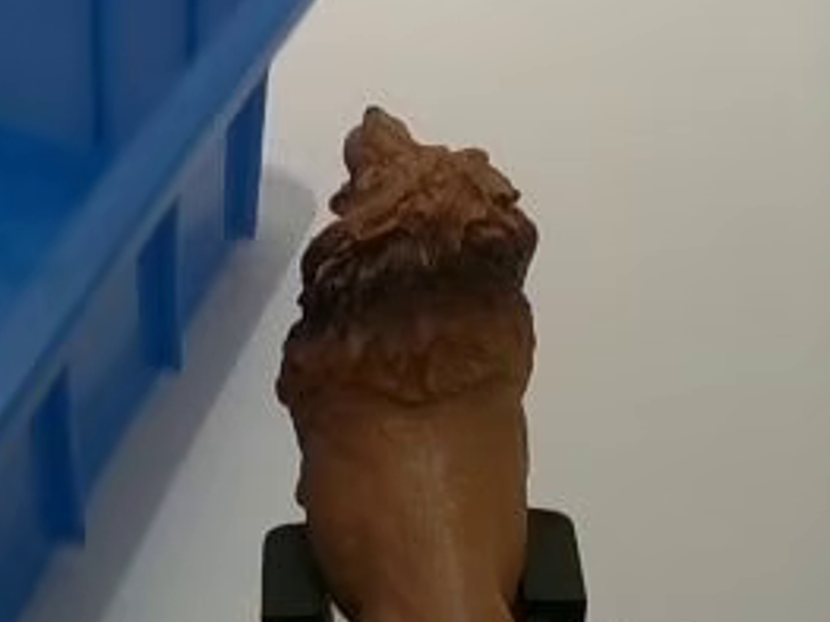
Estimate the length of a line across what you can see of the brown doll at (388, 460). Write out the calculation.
True size ≈ 2.9 cm
Endpoints: (300, 460), (524, 461)
Size in the image = √((524 − 300)² + (461 − 460)²) = 224 px
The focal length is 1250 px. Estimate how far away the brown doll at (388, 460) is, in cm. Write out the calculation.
Distance from the camera = focal length × true size / size in the image = 1250 × 2.9 / 224 = 16.2 cm
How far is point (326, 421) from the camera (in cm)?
15.9
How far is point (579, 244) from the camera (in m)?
0.324
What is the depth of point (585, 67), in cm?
39.0
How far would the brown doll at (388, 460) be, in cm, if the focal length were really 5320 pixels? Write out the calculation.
Distance from the camera = focal length × true size / size in the image = 5320 × 2.9 / 224 = 68.9 cm
